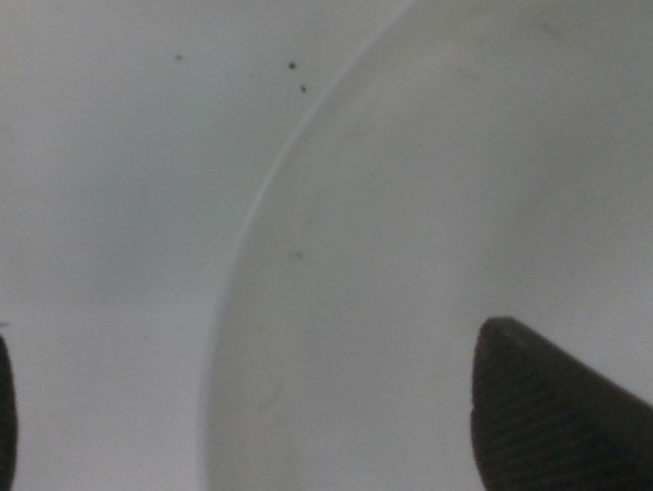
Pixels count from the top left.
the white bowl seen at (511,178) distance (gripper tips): 0.06 m
